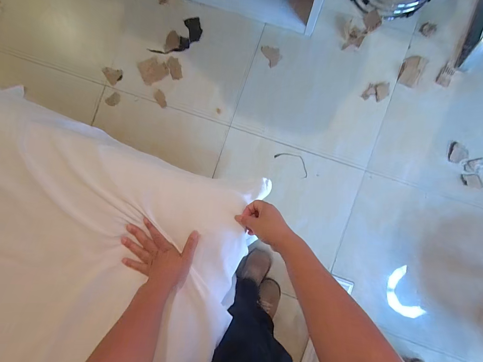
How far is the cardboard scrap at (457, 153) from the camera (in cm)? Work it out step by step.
Endpoints: (455, 141), (455, 163)
Real size ≈ 8.3 cm
Size in pixels = 163 - 141 = 22 px
Focal length ≈ 240 px
Distance = focal length * real size / size in pixels = 240 * 8.3 / 22 = 90.5 cm
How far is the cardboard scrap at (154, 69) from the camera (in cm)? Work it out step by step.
Endpoints: (140, 76), (166, 64)
Real size ≈ 11.5 cm
Size in pixels = sqrt((166 - 140)^2 + (76 - 64)^2) = 29 px
Distance = focal length * real size / size in pixels = 240 * 11.5 / 29 = 95.2 cm
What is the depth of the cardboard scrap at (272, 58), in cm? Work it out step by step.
Endpoints: (263, 45), (274, 66)
Real size ≈ 9.5 cm
Size in pixels = sqrt((274 - 263)^2 + (66 - 45)^2) = 24 px
Distance = focal length * real size / size in pixels = 240 * 9.5 / 24 = 95.0 cm
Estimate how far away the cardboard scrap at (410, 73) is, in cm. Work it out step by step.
Endpoints: (418, 55), (405, 86)
Real size ≈ 12.5 cm
Size in pixels = sqrt((418 - 405)^2 + (86 - 55)^2) = 34 px
Distance = focal length * real size / size in pixels = 240 * 12.5 / 34 = 88.2 cm
